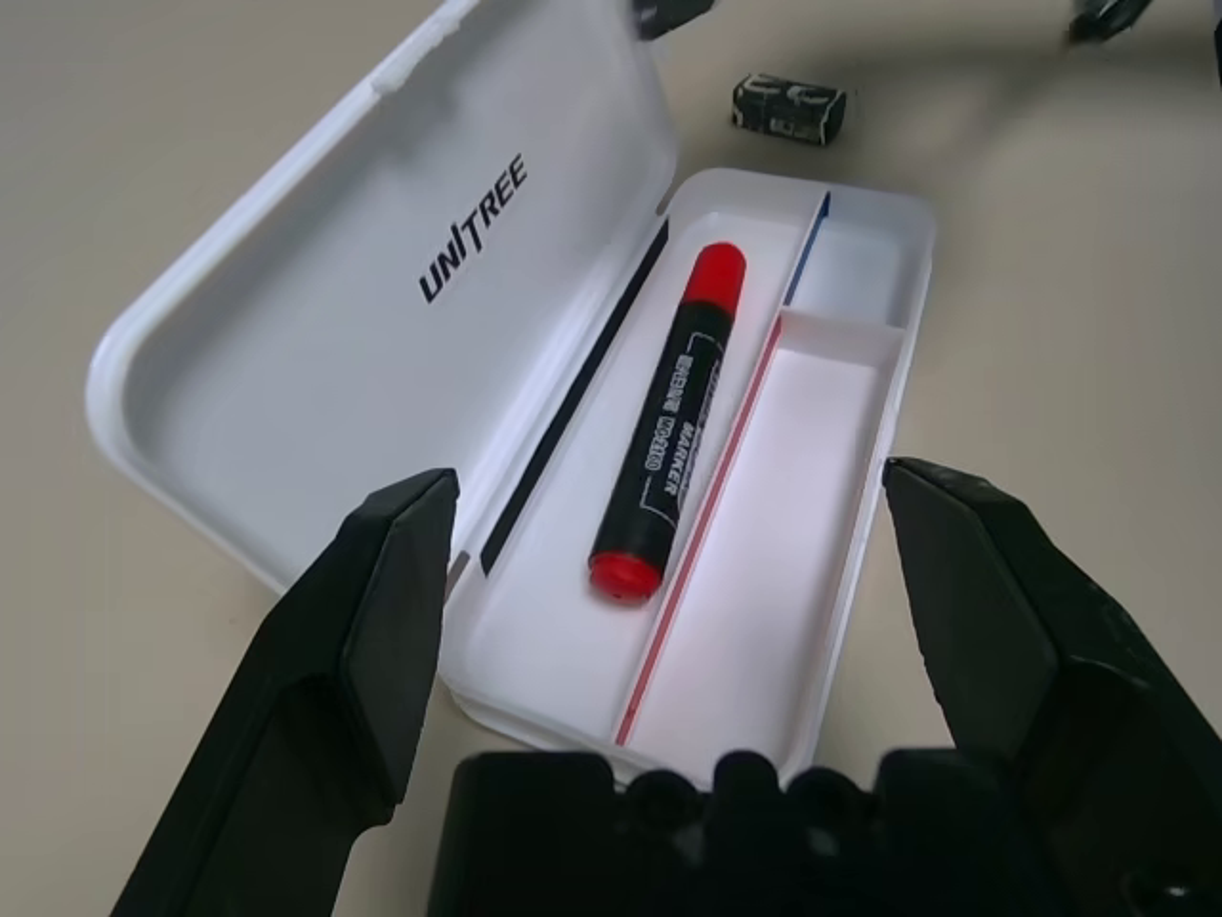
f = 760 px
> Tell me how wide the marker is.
Edge to edge, the marker spans 1.7 cm.
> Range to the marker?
The camera sees the marker at a depth of 17.7 cm.
